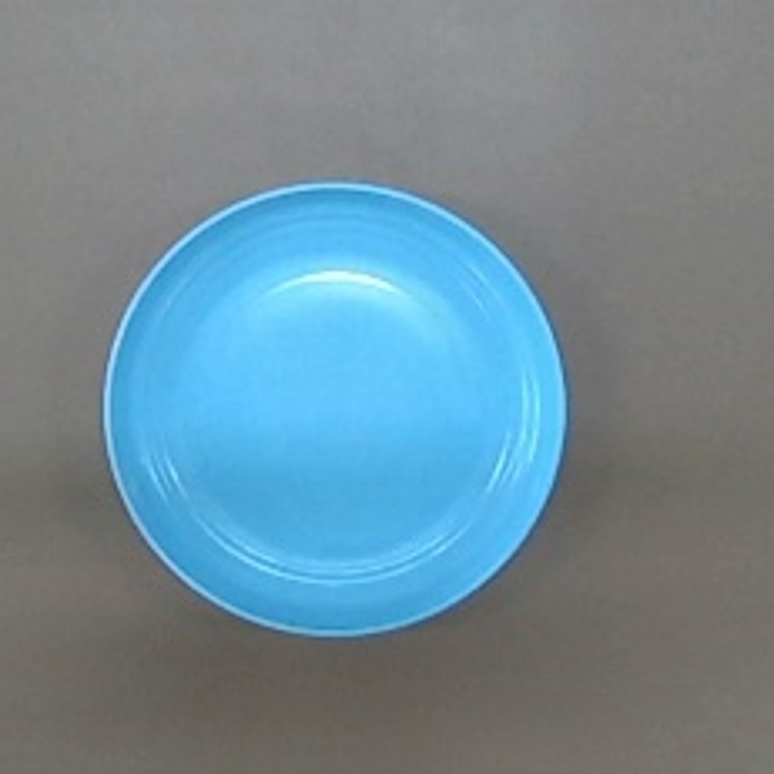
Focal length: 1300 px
**Question:** Determine whether the blue plate is wider than 14 cm.
Options: Yes | No
**Answer:** Yes

